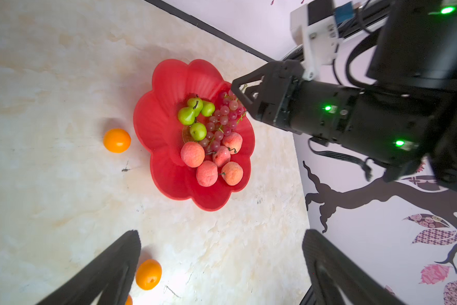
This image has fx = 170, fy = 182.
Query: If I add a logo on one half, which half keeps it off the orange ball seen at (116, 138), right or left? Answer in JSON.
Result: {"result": "right"}
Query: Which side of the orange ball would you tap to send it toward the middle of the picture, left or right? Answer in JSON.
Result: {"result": "left"}
